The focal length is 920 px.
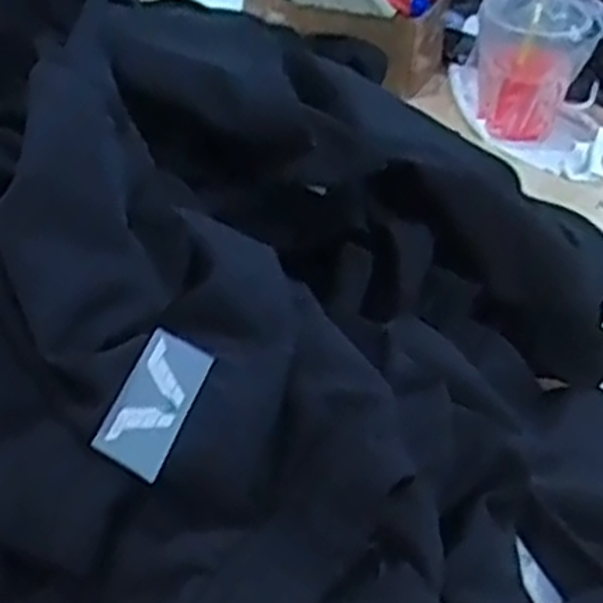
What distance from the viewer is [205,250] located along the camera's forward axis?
1.355ft

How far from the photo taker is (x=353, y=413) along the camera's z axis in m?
0.385

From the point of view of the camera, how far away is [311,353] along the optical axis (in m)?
0.398

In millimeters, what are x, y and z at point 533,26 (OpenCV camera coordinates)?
(237, -281, 926)

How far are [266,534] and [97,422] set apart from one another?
0.253 ft

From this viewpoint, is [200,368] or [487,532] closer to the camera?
[200,368]

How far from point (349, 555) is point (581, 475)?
0.265 metres

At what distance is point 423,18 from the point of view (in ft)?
3.330

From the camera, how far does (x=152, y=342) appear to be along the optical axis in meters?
0.358

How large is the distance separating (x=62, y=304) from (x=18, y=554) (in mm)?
88

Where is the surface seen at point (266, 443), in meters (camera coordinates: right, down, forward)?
(-0.014, 0.056, 0.366)

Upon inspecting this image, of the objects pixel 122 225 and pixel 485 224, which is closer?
pixel 122 225

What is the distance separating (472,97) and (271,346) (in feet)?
2.408

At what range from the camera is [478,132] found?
3.300ft

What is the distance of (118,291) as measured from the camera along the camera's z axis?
358 millimetres

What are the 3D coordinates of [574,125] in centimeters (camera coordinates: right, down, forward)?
(31.2, -20.1, 104.4)

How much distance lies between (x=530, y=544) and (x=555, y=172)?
52.9 cm

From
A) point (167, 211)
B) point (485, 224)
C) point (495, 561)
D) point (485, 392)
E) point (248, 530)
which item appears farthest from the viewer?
point (485, 224)

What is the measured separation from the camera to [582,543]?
53.6cm

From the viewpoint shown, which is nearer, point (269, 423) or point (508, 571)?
point (269, 423)

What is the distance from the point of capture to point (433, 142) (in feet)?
1.925

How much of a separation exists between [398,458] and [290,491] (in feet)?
0.170

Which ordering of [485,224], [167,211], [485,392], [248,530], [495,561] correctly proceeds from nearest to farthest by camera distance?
[248,530]
[167,211]
[495,561]
[485,392]
[485,224]
